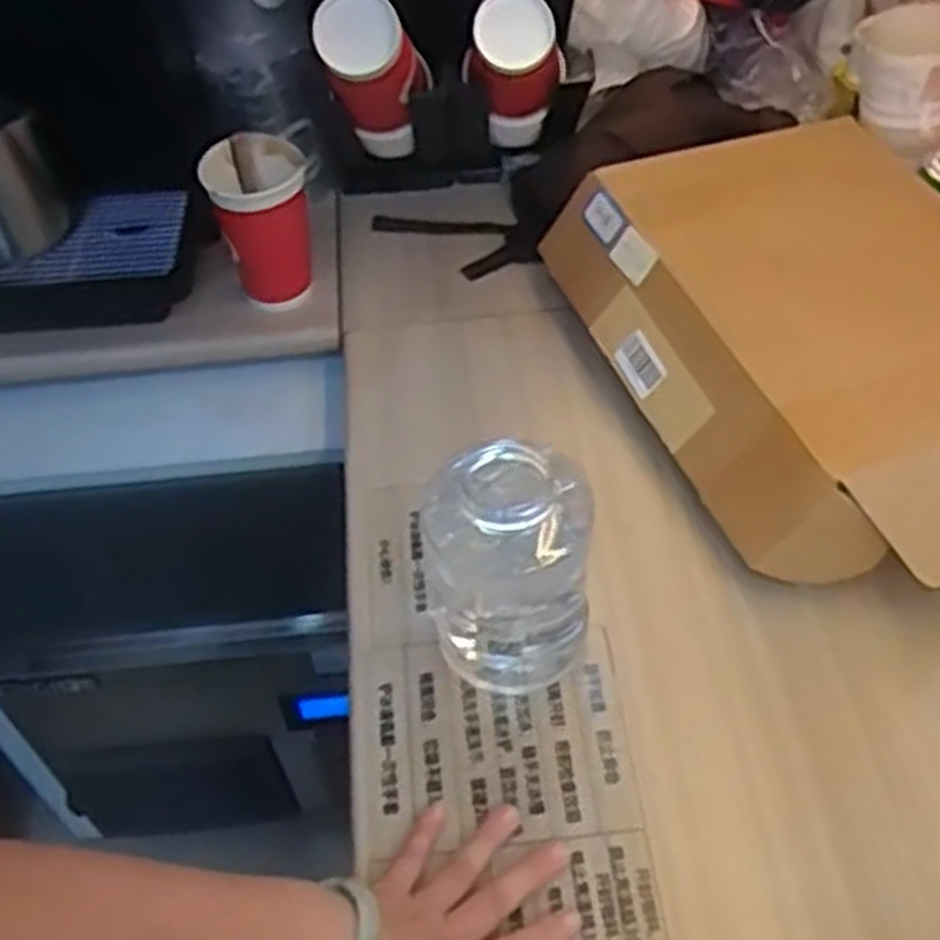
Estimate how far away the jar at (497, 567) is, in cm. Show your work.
Edges: (508, 437), (508, 695)
Physical size ≈ 15.9 cm
Size in pixels = 695 - 437 = 258 px
Focal length ≈ 1060 px
Distance from the camera = focal length * physical size / size in pixels = 1060 * 15.9 / 258 = 65.3 cm
